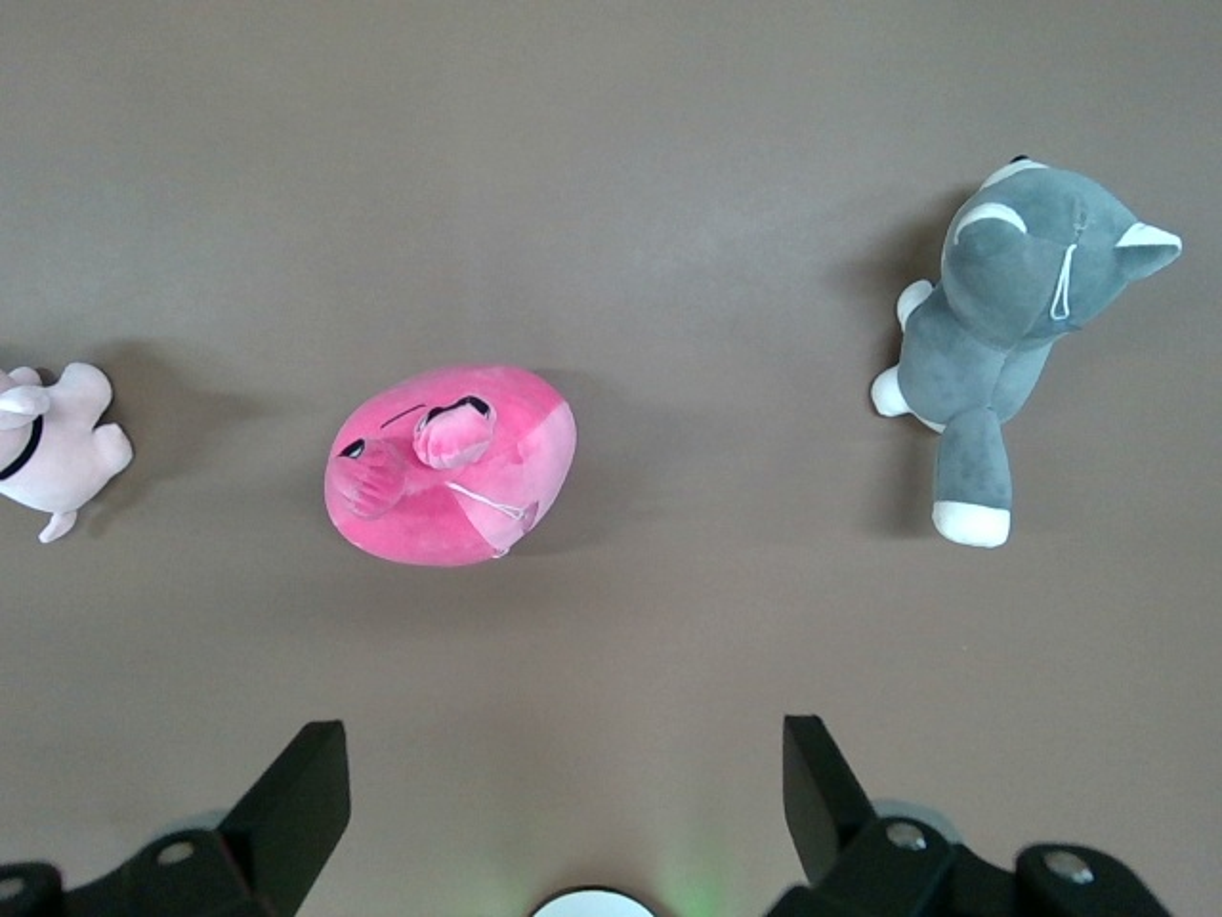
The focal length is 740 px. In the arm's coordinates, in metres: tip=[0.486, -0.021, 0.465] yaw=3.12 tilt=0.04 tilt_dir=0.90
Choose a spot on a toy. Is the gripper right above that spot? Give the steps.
Toy: pixel (447, 467)
Where the gripper would land: (610, 450)
Offset right in the picture ≈ -0.093 m
Offset up in the picture ≈ 0.016 m (measured in the arm's xy plane; from this camera angle, the point appears below the landing spot)
Picture right, in the arm's axes = (cos(yaw), sin(yaw)) = (cos(3.12), sin(3.12)) = (-1.000, 0.022)
Picture up, in the arm's axes = (-sin(yaw), cos(yaw)) = (-0.022, -1.000)
Move = offset right × picture right + offset up × picture up = -0.093 × (-1.000, 0.022) + 0.016 × (-0.022, -1.000) = (0.093, -0.018) m
New position = tip + move = (0.486, -0.021) + (0.093, -0.018) = (0.579, -0.039) m
Distance to move = √(0.093² + (-0.018)²) = 0.095 m
Lined up (within 0.02 m)? 0.095 ≥ 0.02, so no
